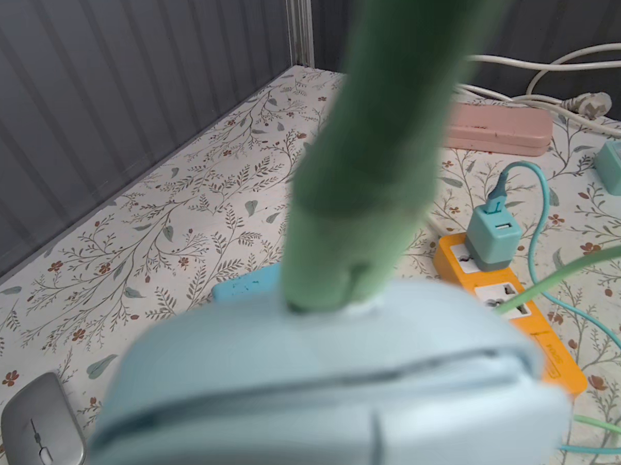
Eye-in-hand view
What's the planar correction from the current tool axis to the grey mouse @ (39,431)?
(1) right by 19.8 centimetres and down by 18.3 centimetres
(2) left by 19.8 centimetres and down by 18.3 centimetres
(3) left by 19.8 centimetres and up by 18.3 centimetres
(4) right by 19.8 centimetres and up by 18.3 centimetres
(2)
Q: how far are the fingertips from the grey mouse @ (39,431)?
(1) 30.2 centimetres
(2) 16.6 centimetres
(1)
